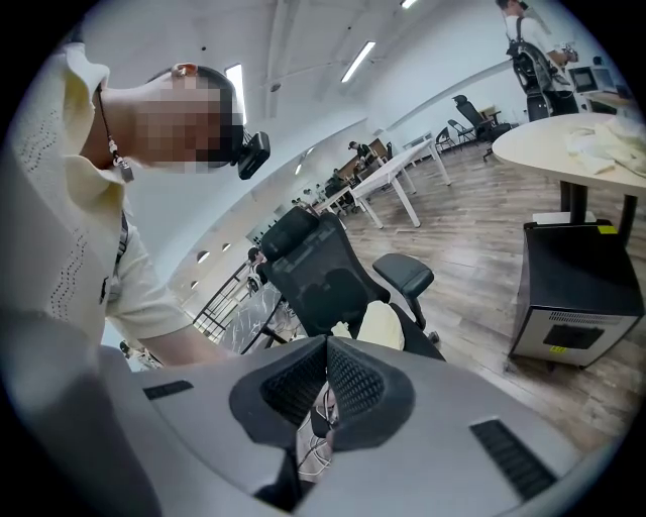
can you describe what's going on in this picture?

it's a fisheye view of a big bright room with white walls and a wood-look floor. a person with a blurred face and a device on their head leans in on the left, near a black mesh office chair. there are tables, more chairs and other people further back.

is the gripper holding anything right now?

it doesn't look like it's clearly gripping anything, as the dark ridged pads are at the bottom with no object plainly held between them.

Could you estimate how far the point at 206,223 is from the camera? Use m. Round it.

3.1 metres

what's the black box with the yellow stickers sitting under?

it's under the round-edged light table on the right.

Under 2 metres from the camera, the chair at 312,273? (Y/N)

Y

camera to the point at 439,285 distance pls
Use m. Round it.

1.0 metres

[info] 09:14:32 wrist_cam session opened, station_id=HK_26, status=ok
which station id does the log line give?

the station id is HK_26.

